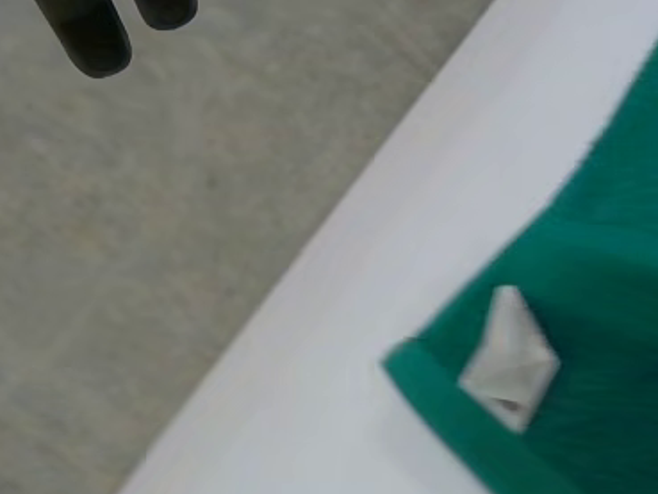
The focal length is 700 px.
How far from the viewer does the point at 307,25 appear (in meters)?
0.611

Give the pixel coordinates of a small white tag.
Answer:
[509,361]

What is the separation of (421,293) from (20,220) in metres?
0.367

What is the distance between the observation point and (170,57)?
1.937 ft

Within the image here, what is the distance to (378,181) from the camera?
58.2 centimetres

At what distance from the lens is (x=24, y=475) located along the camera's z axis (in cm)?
62.5

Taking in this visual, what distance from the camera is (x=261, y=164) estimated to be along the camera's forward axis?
624mm

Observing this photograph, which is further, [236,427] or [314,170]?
[314,170]

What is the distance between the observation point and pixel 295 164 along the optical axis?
0.630 meters

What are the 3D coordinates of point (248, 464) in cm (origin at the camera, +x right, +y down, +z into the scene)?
(-4.9, 13.4, 43.8)

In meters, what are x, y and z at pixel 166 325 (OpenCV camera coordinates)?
(-0.142, 0.069, 0.631)

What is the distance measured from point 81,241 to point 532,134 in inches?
15.39

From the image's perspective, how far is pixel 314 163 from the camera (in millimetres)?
634

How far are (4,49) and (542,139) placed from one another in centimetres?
42.8

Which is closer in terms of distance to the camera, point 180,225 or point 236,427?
point 236,427

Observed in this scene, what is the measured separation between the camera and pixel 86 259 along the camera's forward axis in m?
0.605

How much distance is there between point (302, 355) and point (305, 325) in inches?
1.53

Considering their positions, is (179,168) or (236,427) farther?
(179,168)
